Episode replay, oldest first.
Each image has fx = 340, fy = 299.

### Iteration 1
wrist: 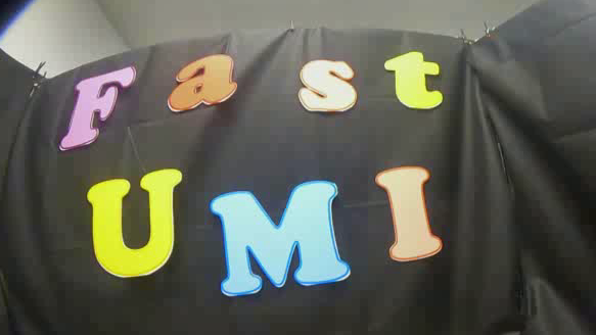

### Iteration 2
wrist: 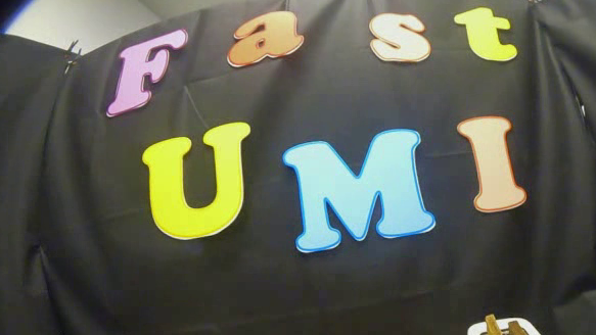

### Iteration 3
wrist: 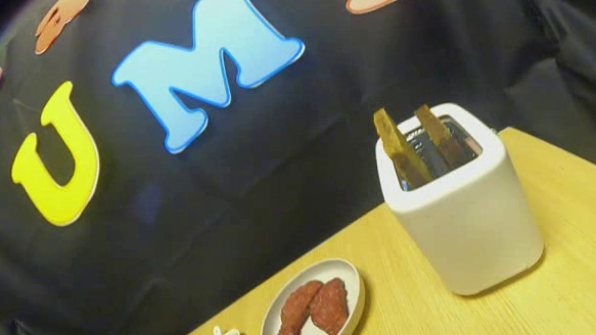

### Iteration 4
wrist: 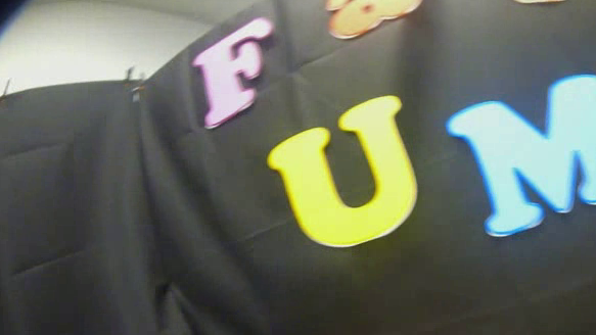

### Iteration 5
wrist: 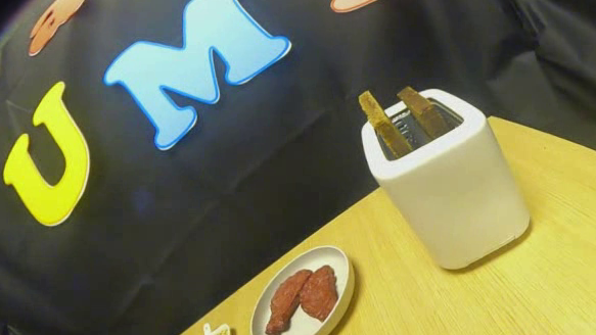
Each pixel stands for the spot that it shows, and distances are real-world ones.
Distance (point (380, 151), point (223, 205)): 520 mm
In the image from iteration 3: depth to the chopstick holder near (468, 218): 253 mm
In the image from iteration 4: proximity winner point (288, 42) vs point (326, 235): Point (326, 235)
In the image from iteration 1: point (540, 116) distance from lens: 763 mm
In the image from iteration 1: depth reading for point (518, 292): 771 mm
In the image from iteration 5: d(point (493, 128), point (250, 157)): 524 mm
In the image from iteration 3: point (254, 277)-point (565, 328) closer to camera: Point (565, 328)
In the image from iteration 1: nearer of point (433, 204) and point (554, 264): Point (554, 264)
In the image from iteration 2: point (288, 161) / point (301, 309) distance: 454 mm
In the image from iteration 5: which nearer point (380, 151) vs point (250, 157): Point (380, 151)
